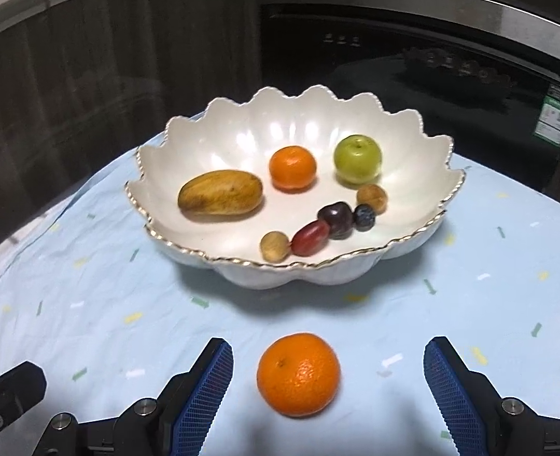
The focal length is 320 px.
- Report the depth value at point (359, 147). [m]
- ~0.286 m
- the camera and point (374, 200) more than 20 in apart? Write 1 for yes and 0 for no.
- 0
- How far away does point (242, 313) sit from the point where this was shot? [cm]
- ~21.9 cm
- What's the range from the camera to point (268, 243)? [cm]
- ~23.6 cm
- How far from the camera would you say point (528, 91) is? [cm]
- ~31.2 cm
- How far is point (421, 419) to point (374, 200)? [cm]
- ~17.8 cm
